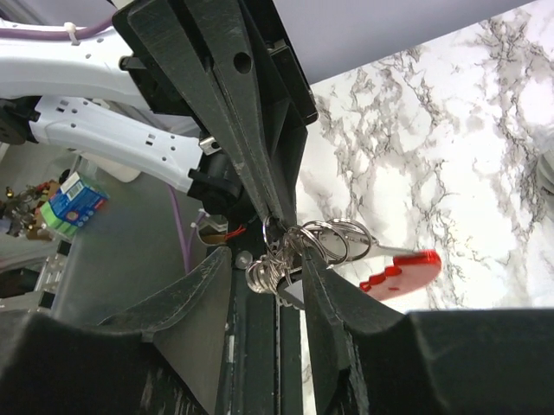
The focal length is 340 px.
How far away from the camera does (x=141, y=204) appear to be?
2.339 ft

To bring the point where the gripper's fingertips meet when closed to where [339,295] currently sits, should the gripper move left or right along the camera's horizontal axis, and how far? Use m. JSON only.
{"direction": "right", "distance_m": 0.022}

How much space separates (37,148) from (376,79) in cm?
260.3

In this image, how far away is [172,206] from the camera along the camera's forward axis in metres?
0.661

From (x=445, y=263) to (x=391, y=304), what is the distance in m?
0.081

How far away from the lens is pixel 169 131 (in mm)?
795

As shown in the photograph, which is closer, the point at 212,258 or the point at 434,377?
the point at 434,377

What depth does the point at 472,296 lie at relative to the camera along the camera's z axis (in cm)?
37.6

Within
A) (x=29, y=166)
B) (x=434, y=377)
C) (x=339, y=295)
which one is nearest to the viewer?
(x=434, y=377)

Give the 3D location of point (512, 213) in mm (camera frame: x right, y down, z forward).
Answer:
(274, 5, 396)

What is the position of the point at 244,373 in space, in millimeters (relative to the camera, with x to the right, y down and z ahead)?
(-46, 218, 449)

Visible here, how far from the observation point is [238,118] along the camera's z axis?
157 mm

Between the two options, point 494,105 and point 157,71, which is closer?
point 157,71

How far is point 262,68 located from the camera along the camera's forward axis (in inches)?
6.98

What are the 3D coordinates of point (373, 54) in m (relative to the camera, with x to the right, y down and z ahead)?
(0.175, -0.287, 0.627)

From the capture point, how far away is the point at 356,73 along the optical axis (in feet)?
2.024

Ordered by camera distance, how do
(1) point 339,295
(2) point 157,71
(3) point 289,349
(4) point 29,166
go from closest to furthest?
(1) point 339,295
(2) point 157,71
(3) point 289,349
(4) point 29,166

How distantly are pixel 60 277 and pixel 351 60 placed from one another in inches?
29.51

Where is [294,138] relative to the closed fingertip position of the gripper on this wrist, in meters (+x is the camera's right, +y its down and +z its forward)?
(0.015, -0.061, 0.051)

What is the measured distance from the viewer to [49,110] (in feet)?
1.274

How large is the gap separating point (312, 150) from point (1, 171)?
230.1cm

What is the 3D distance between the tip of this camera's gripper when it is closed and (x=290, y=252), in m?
0.022

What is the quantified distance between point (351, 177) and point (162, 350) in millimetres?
481

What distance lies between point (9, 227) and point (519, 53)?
2.328 m

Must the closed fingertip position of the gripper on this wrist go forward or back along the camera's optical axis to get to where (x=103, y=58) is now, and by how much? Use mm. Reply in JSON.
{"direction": "forward", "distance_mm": 140}

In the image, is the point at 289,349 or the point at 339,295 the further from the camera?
the point at 289,349

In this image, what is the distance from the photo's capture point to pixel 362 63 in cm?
64.2
